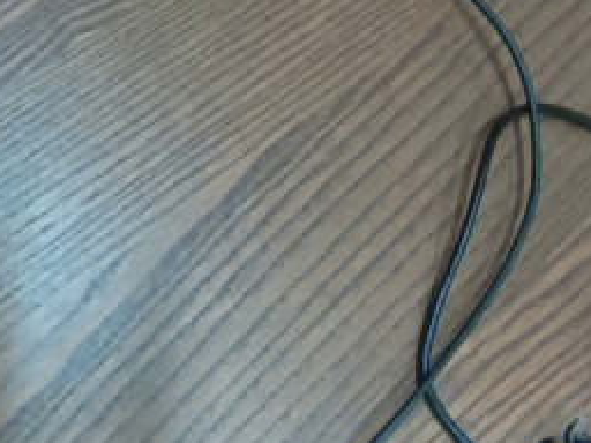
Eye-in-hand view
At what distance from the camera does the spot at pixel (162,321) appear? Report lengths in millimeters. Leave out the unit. 292
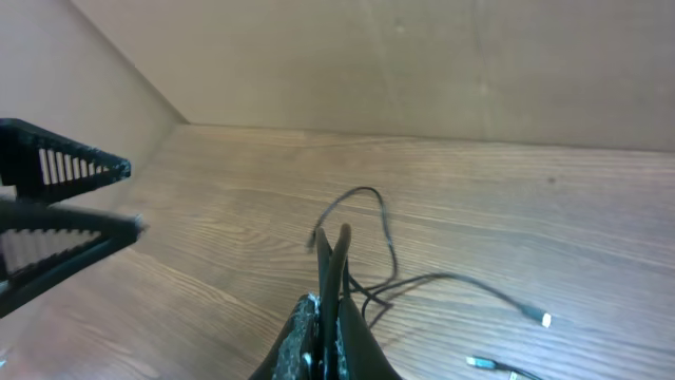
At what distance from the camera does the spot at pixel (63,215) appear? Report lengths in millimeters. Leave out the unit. 170
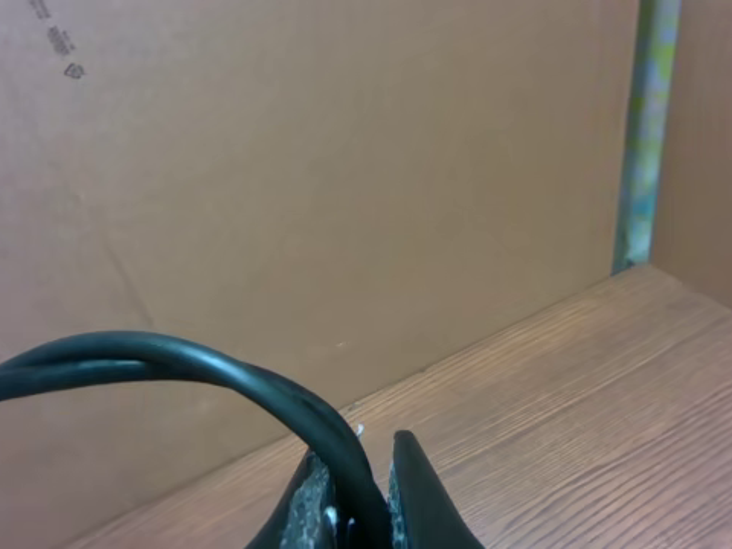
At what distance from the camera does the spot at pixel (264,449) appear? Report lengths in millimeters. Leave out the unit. 704
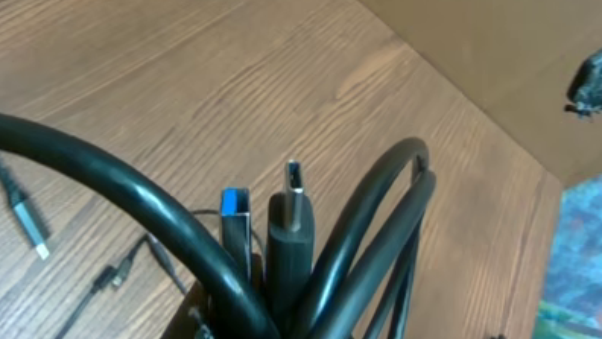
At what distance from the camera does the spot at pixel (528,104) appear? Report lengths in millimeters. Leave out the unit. 885
